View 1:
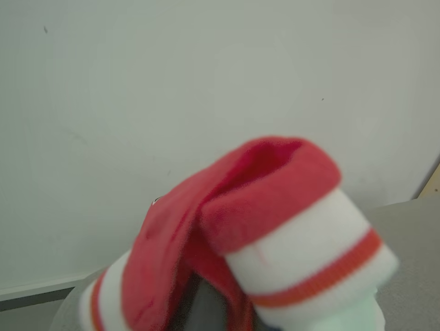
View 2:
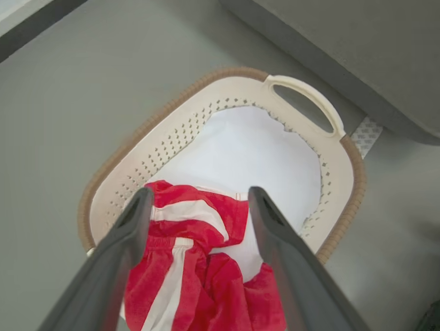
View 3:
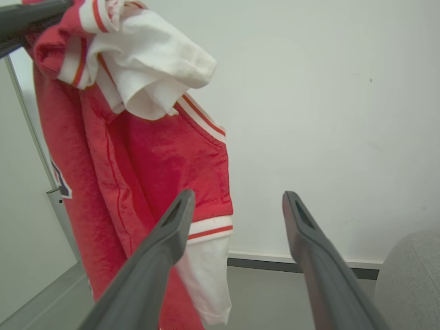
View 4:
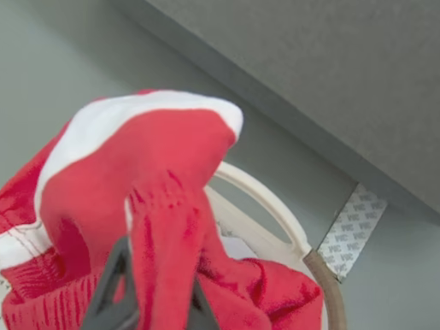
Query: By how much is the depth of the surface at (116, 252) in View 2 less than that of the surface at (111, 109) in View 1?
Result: 33.0 centimetres.
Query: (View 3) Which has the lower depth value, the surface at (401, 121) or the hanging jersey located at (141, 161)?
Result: The hanging jersey located at (141, 161).
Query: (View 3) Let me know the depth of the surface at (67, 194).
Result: 17.1 centimetres.
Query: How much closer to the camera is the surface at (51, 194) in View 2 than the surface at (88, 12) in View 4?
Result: 17.3 centimetres.
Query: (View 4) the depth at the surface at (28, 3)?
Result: 53.3 centimetres.
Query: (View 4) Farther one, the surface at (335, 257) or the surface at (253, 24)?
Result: The surface at (335, 257).
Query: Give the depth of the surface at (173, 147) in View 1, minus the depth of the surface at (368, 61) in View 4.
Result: 12.1 centimetres.
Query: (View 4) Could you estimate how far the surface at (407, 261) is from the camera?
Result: 51.3 centimetres.
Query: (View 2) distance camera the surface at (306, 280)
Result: 6.5 centimetres.
